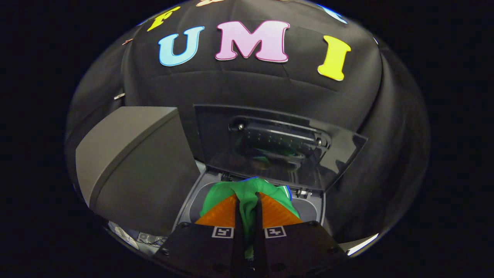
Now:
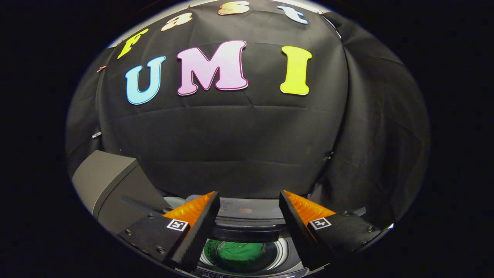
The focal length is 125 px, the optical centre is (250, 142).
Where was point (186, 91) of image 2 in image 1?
[225, 56]
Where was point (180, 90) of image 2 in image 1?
[218, 55]
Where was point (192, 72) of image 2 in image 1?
[233, 41]
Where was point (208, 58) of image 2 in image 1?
[250, 32]
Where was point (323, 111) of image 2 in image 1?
[352, 99]
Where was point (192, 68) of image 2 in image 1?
[233, 37]
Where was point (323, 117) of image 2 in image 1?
[351, 104]
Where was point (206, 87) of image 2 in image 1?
[246, 55]
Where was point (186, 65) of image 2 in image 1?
[226, 35]
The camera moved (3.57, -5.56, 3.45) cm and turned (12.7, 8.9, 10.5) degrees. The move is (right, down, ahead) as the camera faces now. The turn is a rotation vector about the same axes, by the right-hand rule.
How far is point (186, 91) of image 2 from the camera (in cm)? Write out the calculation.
Match in image 1: (225, 56)
Lens distortion: too large to triangulate
Depth: about 50.0 cm
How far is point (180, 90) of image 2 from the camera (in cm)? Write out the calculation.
Match in image 1: (218, 55)
Lens distortion: too large to triangulate
Depth: about 49.3 cm
